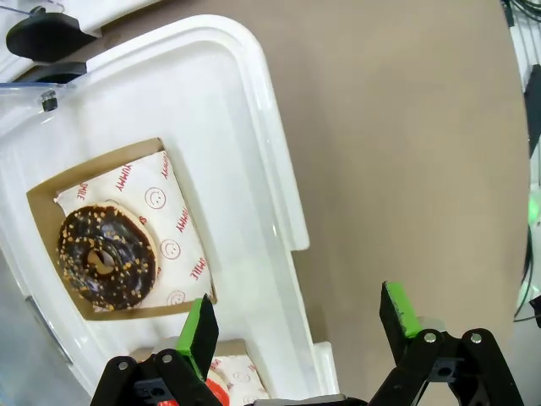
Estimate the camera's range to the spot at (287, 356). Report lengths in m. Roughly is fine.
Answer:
0.27 metres.
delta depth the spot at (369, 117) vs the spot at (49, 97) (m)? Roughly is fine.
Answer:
0.06 metres.
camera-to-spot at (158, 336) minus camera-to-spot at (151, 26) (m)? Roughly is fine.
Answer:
0.07 metres.
